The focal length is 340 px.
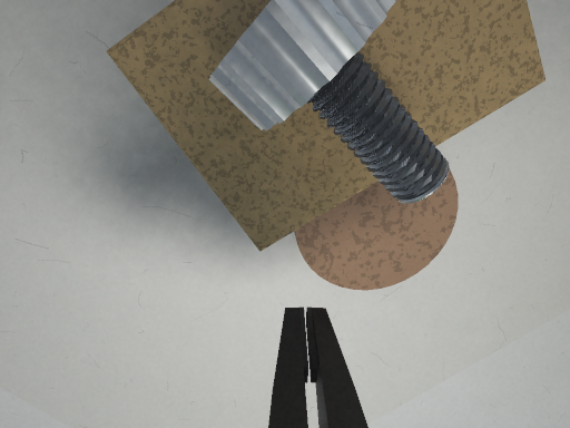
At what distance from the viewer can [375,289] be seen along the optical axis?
19.6 cm

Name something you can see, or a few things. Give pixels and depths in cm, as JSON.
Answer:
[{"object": "coaster", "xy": [379, 236], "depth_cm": 18.2}, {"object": "box", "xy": [300, 154], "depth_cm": 6.4}, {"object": "bolt", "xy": [352, 100], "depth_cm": 4.6}]

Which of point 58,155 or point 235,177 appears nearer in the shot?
point 235,177

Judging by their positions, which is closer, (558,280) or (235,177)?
(235,177)

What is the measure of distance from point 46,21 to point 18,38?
0.01 meters

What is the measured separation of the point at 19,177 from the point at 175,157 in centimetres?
7.0

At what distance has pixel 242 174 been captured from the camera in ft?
0.21

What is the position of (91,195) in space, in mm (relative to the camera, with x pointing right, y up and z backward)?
(-91, 9, -161)

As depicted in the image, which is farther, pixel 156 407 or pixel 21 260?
pixel 156 407

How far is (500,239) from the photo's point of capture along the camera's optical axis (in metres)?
0.20

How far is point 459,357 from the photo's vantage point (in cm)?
23.2

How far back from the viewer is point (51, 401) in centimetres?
21.0

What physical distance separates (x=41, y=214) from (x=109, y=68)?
7.7 centimetres

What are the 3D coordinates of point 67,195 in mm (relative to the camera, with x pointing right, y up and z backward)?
(-101, 9, -160)

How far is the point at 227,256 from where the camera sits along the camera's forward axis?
182mm

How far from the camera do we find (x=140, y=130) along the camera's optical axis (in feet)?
0.50

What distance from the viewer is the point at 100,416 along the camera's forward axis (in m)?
0.22

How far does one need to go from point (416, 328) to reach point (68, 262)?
0.20 metres
